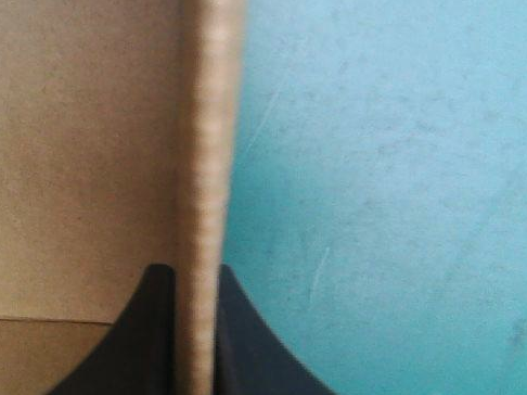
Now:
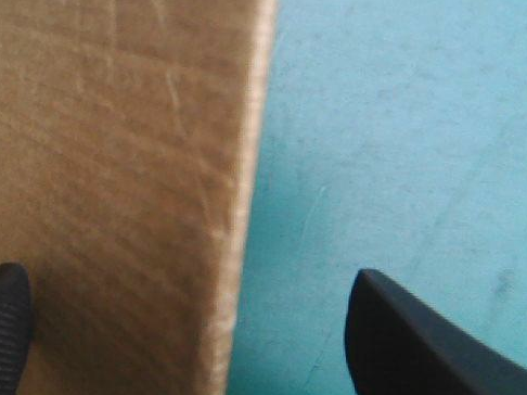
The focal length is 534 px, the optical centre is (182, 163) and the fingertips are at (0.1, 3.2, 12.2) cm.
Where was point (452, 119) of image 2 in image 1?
[457, 171]
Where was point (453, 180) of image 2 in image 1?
[462, 232]
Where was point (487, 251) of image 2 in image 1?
[501, 301]
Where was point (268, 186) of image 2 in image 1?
[270, 249]
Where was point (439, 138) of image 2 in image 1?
[445, 190]
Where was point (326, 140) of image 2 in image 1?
[328, 200]
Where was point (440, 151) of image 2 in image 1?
[447, 204]
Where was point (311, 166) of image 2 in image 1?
[314, 227]
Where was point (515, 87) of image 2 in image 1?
[521, 133]
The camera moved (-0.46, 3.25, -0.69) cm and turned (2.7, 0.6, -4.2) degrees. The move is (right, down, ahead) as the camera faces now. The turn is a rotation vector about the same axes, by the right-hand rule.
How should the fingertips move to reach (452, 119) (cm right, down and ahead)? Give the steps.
Same point in image 1: (457, 171)
Lens distortion: small
Without the rotation = (457, 171) rotated by (-2.7, -0.6, 4.2) degrees = (448, 216)
Shift in y = 216 - 119 = 97 px
Pixels from centre = 216 - 163 = 53 px
Depth = (focal length × move down - pixels from centre × move ahead) / shift = (534 × 3.25 - 53 × (-0.69)) / 97 = (1735.5 - (-36.57)) / 97 = 1772.07 / 97 = 18.3 cm
Right of the camera = (x - centre x) × depth / focal length = (452 - 182) × 18.3 / 534 = 9.3 cm
Down from the camera = (y - centre y) × depth / focal length = (119 - 163) × 18.3 / 534 = -1.5 cm
From the fingertips = (right, down, depth) - fingertips = (9.3, -1.5, 18.3) - (0.1, 3.2, 12.2) = (9.2, -4.7, 6.1) cm
Between the fingers? no
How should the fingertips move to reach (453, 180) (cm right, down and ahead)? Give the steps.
Same point in image 1: (462, 232)
Lens distortion: small
Without the rotation = (462, 232) rotated by (-2.7, -0.6, 4.2) degrees = (450, 278)
Shift in y = 278 - 180 = 98 px
Pixels from centre = 278 - 163 = 115 px
Depth = (focal length × move down - pixels from centre × move ahead) / shift = (534 × 3.25 - 115 × (-0.69)) / 98 = (1735.5 - (-79.35)) / 98 = 1814.85 / 98 = 18.5 cm
Right of the camera = (x - centre x) × depth / focal length = (453 - 182) × 18.5 / 534 = 9.4 cm
Down from the camera = (y - centre y) × depth / focal length = (180 - 163) × 18.5 / 534 = 0.6 cm
From the fingertips = (right, down, depth) - fingertips = (9.4, 0.6, 18.5) - (0.1, 3.2, 12.2) = (9.3, -2.6, 6.3) cm
Between the fingers? no
